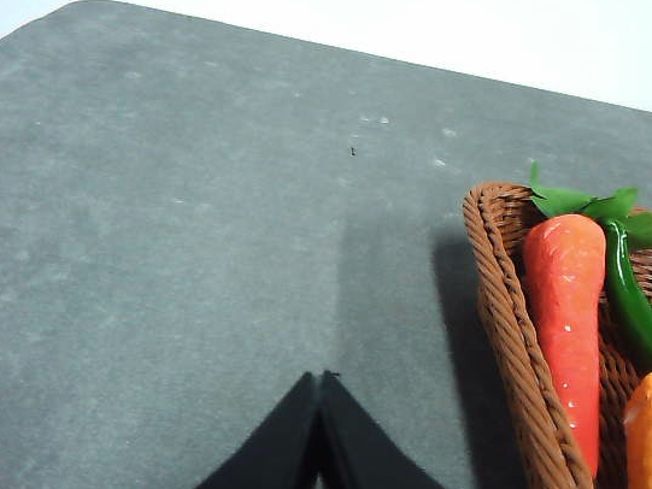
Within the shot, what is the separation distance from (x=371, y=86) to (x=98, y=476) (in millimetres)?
503

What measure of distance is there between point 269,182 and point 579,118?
435 millimetres

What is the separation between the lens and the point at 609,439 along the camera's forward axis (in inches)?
10.02

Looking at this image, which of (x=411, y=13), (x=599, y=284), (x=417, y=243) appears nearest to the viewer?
(x=599, y=284)

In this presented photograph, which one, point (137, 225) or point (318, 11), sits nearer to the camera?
point (137, 225)

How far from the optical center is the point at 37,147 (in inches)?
14.99

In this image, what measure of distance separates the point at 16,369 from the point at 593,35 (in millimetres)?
707

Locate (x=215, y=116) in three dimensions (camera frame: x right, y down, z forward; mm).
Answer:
(-96, -111, 475)

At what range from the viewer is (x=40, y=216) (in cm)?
32.3

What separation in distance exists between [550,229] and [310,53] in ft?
1.496

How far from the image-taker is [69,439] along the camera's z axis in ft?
0.714

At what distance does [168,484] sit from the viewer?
0.211 m

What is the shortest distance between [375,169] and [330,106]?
0.121 metres

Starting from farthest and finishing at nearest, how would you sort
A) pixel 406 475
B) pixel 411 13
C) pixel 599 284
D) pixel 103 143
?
1. pixel 411 13
2. pixel 103 143
3. pixel 599 284
4. pixel 406 475

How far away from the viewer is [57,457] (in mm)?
211

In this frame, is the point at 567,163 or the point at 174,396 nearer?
the point at 174,396

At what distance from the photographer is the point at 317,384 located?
0.120 meters

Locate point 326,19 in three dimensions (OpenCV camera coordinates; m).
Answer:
(0.000, -0.278, 0.685)

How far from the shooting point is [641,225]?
1.035 feet

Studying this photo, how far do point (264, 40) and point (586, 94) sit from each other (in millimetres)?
419

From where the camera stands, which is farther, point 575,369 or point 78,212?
point 78,212

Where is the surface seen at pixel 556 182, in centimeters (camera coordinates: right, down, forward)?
(20.7, -5.6, 49.6)

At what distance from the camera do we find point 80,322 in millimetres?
266
